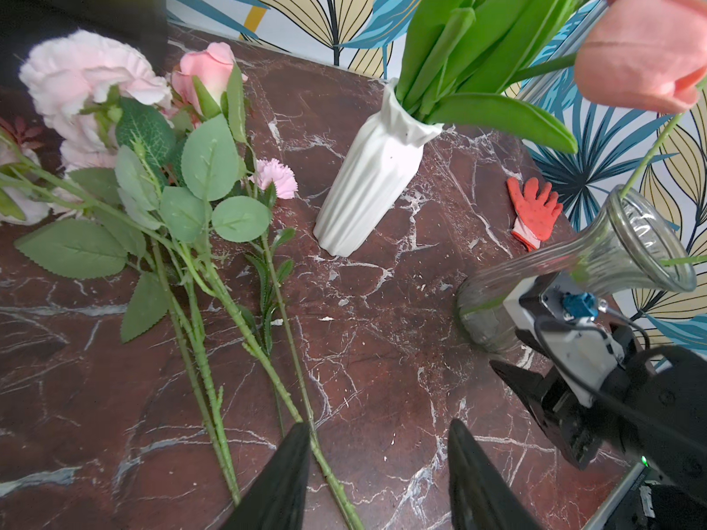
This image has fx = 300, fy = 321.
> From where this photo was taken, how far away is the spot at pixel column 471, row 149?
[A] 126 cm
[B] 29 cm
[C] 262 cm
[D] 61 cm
[D] 61 cm
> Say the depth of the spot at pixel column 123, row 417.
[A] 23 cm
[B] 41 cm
[A] 23 cm
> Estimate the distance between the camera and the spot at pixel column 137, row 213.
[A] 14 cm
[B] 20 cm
[B] 20 cm
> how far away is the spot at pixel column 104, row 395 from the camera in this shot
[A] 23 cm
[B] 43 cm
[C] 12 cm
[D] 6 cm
[A] 23 cm
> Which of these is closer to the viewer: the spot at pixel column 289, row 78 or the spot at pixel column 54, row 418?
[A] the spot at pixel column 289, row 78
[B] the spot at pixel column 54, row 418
[B] the spot at pixel column 54, row 418
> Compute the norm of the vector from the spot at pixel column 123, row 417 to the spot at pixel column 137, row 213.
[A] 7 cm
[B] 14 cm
[B] 14 cm
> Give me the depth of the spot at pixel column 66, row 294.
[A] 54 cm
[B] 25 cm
[B] 25 cm
